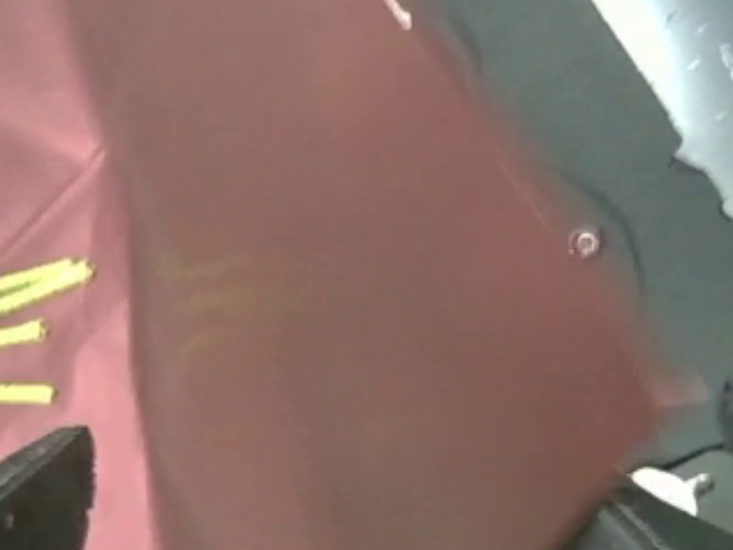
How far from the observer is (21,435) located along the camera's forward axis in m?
0.40

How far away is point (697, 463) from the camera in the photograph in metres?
0.32

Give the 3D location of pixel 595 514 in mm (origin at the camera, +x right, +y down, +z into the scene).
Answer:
(29, 30, 112)

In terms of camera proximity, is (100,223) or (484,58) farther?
(100,223)

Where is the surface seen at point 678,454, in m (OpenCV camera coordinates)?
(0.112, 0.065, 0.324)

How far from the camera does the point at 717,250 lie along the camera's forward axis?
326 mm

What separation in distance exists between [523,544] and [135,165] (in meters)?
0.27

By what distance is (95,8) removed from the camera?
0.39 m

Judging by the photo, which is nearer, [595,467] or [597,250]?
[595,467]

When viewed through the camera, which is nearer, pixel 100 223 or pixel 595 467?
pixel 595 467

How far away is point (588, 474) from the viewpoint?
120mm

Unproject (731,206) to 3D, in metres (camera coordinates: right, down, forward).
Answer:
(0.129, -0.024, 0.326)

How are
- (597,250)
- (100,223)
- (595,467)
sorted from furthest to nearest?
1. (100,223)
2. (597,250)
3. (595,467)

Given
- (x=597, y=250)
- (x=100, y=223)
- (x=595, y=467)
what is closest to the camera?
(x=595, y=467)

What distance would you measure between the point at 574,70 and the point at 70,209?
0.723 ft

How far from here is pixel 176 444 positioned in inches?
14.51

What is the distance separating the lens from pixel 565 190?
34.0 centimetres

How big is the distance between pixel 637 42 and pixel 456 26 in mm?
67

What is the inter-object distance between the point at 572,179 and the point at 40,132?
0.764 ft

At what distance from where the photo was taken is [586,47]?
0.34 m

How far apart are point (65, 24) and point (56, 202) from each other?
78mm

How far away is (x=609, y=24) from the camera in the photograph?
1.119 feet
